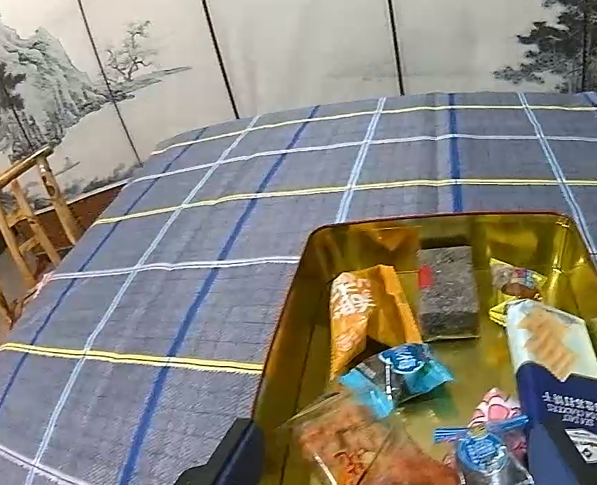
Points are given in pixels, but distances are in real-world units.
Distance of the point at column 367, row 343 relative to the point at column 588, row 17? 42.9 inches.
Find the distance between the point at column 588, row 17 and the camera. 31.7 inches.
Is the point at column 469, row 197 nearer the camera than the point at column 442, row 242, or is it the reverse? The point at column 442, row 242.
